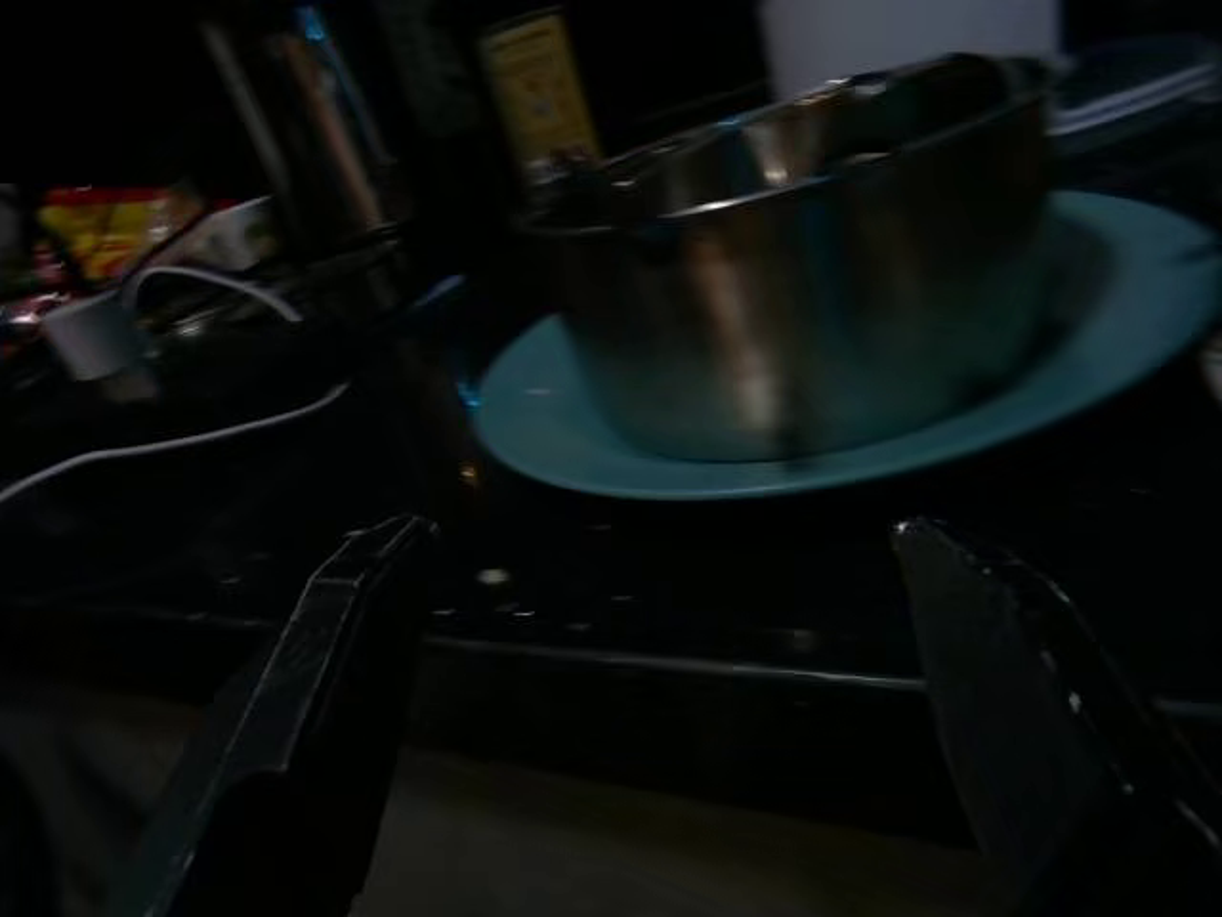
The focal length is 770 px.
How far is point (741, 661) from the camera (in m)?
0.15
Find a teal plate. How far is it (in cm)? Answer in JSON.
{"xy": [1135, 287], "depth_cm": 19.7}
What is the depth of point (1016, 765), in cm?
7.4
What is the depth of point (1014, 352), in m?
0.19
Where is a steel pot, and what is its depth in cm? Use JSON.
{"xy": [799, 277], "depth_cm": 16.8}
